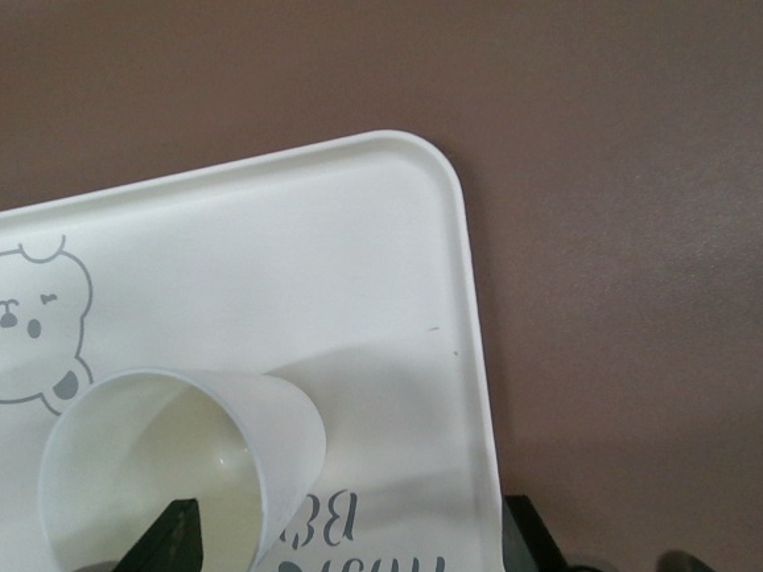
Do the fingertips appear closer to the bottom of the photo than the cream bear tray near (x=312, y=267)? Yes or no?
Yes

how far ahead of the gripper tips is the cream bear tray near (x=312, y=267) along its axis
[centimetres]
6.2

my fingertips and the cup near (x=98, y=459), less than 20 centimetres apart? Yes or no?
Yes

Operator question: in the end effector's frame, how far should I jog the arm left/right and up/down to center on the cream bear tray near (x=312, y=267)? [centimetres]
left: 1.9, up: 7.5

